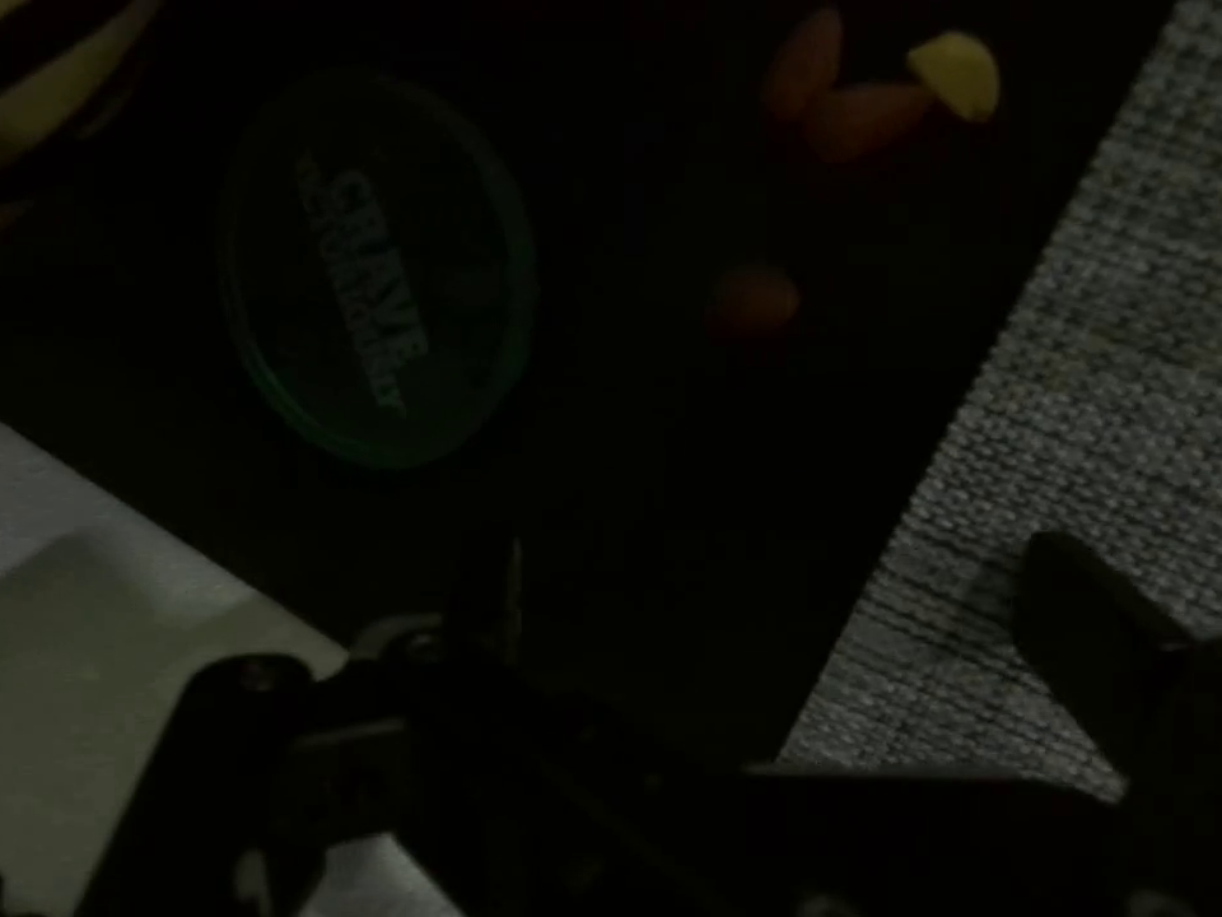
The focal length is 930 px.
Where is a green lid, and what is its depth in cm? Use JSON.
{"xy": [376, 237], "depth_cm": 21.6}
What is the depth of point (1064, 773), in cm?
17.7
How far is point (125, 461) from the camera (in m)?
0.280
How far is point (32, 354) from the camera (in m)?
0.287
